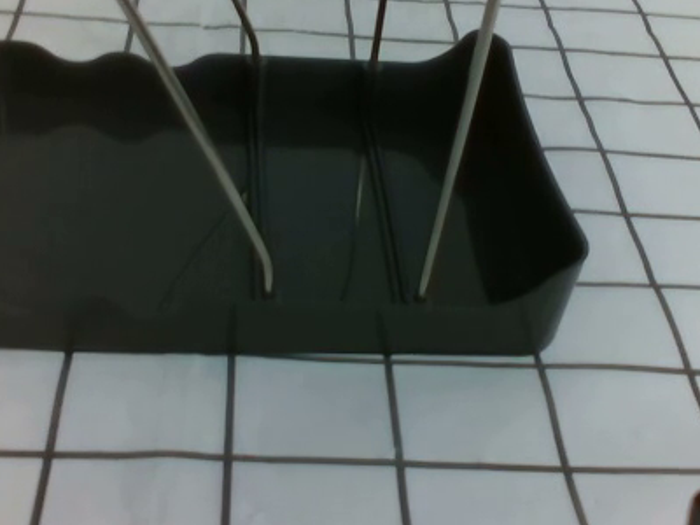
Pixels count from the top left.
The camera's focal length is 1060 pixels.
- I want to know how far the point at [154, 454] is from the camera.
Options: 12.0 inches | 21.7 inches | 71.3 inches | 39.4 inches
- 12.0 inches
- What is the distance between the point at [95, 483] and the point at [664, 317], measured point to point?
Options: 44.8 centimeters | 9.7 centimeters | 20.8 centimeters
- 20.8 centimeters
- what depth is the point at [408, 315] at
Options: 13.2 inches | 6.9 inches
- 13.2 inches
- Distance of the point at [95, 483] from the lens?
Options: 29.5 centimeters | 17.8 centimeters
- 29.5 centimeters
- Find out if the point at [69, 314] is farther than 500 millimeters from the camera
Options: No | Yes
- No
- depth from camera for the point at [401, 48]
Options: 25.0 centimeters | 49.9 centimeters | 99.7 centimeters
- 49.9 centimeters
